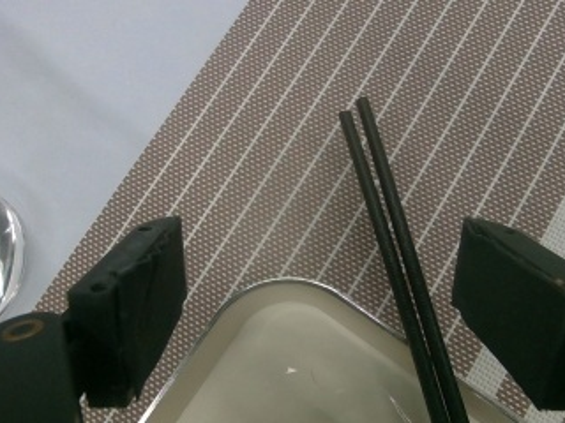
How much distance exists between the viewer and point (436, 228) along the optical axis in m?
0.146

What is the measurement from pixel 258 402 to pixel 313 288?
46 millimetres

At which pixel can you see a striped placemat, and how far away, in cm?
(474, 80), 15.6 cm

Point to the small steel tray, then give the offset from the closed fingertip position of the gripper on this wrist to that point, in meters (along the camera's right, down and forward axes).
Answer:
(299, 351), offset (-0.003, 0.045, 0.029)

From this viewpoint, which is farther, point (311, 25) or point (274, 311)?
point (311, 25)

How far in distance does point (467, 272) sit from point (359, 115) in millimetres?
87

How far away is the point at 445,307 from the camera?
0.463ft

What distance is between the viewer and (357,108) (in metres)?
0.157

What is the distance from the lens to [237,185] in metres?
0.155

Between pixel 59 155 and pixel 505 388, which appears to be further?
pixel 59 155

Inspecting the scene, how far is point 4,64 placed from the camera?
0.174m

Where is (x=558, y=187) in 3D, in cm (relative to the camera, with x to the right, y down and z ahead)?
(10.6, -0.9, 14.6)

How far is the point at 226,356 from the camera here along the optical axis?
0.143 metres

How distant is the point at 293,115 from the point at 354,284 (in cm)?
7.2

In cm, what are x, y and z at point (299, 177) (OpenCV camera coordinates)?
(0.7, -1.4, 15.4)

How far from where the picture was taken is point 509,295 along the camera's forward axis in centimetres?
7.6

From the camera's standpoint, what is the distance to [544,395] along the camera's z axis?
0.222 feet

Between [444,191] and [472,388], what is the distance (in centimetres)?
7.2
